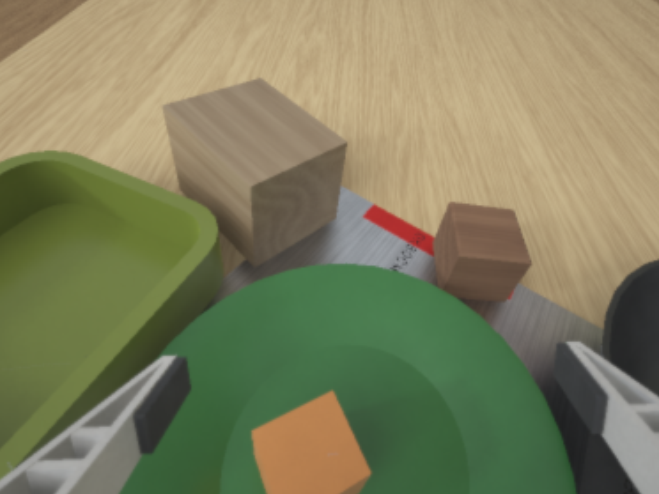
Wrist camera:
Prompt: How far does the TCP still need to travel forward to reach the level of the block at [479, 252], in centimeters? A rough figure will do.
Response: 10 centimeters

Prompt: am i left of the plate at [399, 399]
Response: yes

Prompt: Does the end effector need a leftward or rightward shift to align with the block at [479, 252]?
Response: right

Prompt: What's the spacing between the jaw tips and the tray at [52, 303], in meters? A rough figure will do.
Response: 0.17 meters

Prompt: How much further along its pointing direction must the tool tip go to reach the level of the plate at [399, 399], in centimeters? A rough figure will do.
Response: 7 centimeters

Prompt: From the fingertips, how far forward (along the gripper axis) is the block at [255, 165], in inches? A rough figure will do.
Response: 4 inches

